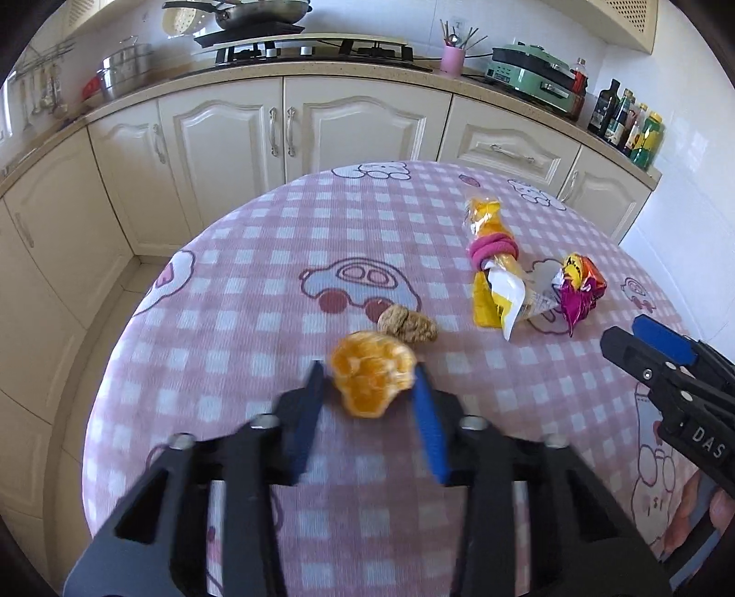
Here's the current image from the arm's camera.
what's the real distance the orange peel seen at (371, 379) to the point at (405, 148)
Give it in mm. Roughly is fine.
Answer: 674 mm
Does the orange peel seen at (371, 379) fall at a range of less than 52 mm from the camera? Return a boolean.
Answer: false
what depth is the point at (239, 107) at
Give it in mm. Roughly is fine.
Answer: 550 mm
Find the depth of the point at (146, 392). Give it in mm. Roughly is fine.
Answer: 104 mm
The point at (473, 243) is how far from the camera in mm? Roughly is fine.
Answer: 172 mm
